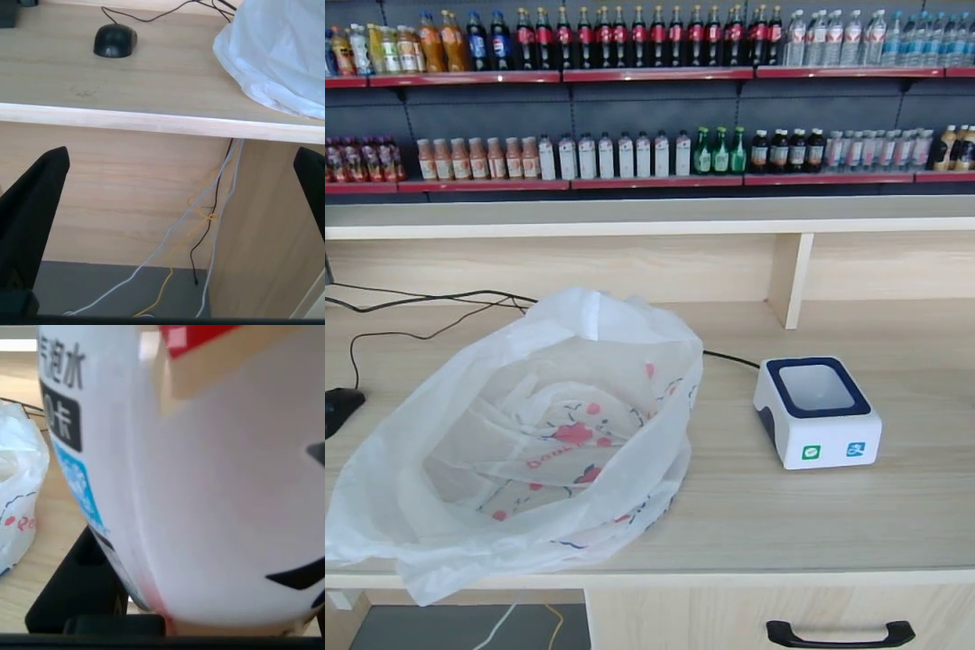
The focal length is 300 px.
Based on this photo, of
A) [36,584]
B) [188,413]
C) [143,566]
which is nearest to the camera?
[188,413]

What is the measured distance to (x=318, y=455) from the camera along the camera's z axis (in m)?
0.047

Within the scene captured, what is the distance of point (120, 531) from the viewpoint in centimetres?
6.3

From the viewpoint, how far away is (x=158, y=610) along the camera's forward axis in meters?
0.072

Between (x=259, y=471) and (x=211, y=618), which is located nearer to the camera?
(x=259, y=471)

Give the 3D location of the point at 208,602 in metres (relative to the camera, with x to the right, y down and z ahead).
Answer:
(0.010, 0.026, 0.065)

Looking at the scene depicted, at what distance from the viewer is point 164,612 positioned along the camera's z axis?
0.072 m

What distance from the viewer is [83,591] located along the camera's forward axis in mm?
77

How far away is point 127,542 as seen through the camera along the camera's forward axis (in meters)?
0.064

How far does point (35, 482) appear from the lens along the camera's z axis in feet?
1.071

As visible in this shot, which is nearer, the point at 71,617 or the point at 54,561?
the point at 71,617

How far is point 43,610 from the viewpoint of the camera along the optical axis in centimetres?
7.3

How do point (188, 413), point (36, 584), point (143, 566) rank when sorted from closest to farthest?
point (188, 413) < point (143, 566) < point (36, 584)

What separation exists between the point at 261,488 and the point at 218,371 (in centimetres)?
2.1

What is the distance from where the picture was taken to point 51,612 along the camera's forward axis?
0.072 meters

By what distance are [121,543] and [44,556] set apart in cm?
31.4

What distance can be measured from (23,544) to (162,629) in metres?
0.324

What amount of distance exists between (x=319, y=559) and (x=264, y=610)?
0.018 meters

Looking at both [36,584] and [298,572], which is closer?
[298,572]

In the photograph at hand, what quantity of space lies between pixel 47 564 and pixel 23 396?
0.532 metres

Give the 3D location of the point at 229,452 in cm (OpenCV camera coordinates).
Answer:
(1.1, -0.6, 4.7)

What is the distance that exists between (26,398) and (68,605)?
0.757m

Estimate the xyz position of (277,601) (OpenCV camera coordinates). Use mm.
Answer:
(26, 26, 65)
